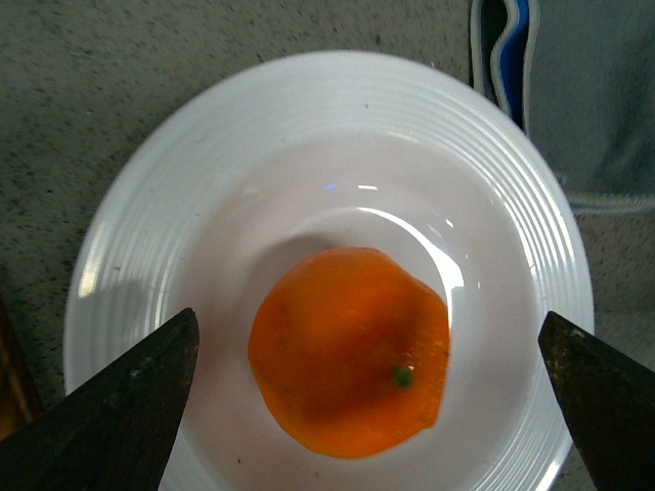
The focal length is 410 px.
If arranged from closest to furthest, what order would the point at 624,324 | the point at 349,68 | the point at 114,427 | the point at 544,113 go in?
the point at 114,427 < the point at 349,68 < the point at 544,113 < the point at 624,324

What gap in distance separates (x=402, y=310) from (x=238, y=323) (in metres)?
0.073

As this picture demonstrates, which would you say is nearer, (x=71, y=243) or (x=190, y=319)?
(x=190, y=319)

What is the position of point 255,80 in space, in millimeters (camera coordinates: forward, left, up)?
(151, 26, 63)

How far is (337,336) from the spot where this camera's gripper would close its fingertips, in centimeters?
1.6

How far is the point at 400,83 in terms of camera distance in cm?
16.9

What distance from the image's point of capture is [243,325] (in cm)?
16.4

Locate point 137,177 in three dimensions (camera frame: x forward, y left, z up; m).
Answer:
(0.136, 0.063, 0.025)

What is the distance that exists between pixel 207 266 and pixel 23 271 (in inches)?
2.67

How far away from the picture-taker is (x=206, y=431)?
0.144m

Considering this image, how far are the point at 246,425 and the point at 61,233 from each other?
0.101 m

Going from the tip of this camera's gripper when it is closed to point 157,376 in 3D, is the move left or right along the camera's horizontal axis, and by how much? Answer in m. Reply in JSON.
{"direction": "left", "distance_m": 0.044}

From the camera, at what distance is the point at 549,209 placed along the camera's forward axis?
18.0cm

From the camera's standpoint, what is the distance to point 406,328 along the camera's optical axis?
115 millimetres

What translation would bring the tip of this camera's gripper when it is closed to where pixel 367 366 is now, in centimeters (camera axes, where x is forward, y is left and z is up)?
(0.9, -0.1, -1.3)

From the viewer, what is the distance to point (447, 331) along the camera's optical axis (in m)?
0.120

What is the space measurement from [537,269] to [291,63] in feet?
0.447

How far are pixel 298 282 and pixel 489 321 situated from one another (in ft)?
0.352

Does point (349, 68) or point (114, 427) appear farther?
point (349, 68)

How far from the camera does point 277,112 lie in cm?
15.5

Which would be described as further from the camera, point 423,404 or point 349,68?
point 349,68

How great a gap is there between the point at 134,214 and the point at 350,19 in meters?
0.147

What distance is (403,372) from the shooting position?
0.363 feet

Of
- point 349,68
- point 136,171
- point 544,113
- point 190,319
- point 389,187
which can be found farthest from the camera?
point 544,113

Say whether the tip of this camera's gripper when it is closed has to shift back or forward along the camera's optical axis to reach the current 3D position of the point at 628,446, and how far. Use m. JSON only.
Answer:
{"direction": "back", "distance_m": 0.027}

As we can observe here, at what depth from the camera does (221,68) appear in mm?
182

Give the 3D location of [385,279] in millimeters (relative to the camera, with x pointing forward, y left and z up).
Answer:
(125, -18, -9)
